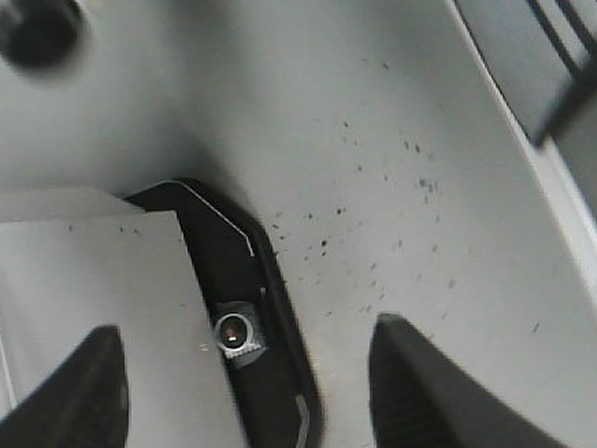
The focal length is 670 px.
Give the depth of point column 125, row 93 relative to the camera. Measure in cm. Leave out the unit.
112.3
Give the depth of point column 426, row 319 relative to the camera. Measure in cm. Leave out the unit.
100.5
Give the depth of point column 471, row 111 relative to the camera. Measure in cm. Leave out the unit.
103.5
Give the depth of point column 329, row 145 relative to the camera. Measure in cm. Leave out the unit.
106.1
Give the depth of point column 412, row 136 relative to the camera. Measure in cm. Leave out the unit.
104.4
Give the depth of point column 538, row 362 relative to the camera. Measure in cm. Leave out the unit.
97.9
